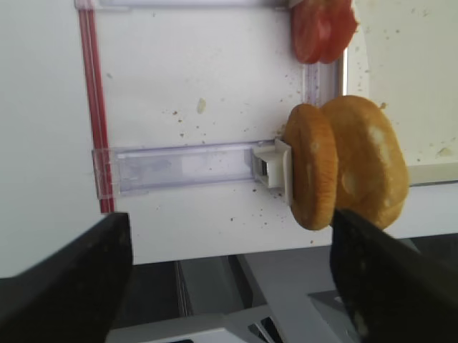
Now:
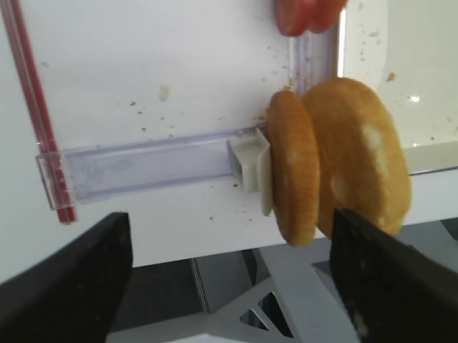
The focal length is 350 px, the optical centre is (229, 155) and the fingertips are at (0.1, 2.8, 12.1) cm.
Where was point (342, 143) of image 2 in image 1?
[351, 144]
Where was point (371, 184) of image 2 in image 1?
[377, 172]
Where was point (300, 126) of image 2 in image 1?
[321, 125]
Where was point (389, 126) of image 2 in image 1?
[389, 127]
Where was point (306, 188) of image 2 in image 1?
[327, 171]
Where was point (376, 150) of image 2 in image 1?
[380, 145]
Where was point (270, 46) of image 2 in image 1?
[287, 75]
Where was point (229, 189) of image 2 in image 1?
[249, 193]
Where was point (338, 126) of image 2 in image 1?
[347, 130]
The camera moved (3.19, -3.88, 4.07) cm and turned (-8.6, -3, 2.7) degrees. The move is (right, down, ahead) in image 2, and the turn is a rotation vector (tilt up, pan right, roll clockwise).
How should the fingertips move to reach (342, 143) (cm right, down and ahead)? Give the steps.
Same point in image 1: (351, 144)
Lens distortion: small
With the camera's turn undone = (351, 144) rotated by (8.6, 3, -2.7) degrees = (372, 84)
Shift in y = 84 - 143 = -59 px
Pixels from centre = 84 - 155 = -71 px
Depth = (focal length · move down - pixels from centre · move ahead) / shift = (350 · (-3.88) - (-71) · 4.07) / (-59) = (-1358 - (-288.97)) / (-59) = -1069.03 / (-59) = 18.1 cm
Right of the camera = (x - centre x) · depth / focal length = (342 - 229) · 18.1 / 350 = 5.8 cm
Down from the camera = (y - centre y) · depth / focal length = (143 - 155) · 18.1 / 350 = -0.6 cm
From the fingertips = (right, down, depth) - fingertips = (5.8, -0.6, 18.1) - (0.1, 2.8, 12.1) = (5.7, -3.4, 6.0) cm
Between the fingers? no
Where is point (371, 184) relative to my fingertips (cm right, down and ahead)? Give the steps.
Same point in image 1: (377, 172)
Lens distortion: small
With the camera's turn undone = (377, 172) rotated by (8.6, 3, -2.7) degrees = (399, 111)
Shift in y = 111 - 184 = -73 px
Pixels from centre = 111 - 155 = -44 px
Depth = (focal length · move down - pixels from centre · move ahead) / shift = (350 · (-3.88) - (-44) · 4.07) / (-73) = (-1358 - (-179.08)) / (-73) = -1178.92 / (-73) = 16.1 cm
Right of the camera = (x - centre x) · depth / focal length = (371 - 229) · 16.1 / 350 = 6.5 cm
Down from the camera = (y - centre y) · depth / focal length = (184 - 155) · 16.1 / 350 = 1.3 cm
From the fingertips = (right, down, depth) - fingertips = (6.5, 1.3, 16.1) - (0.1, 2.8, 12.1) = (6.4, -1.5, 4.0) cm
Between the fingers? no
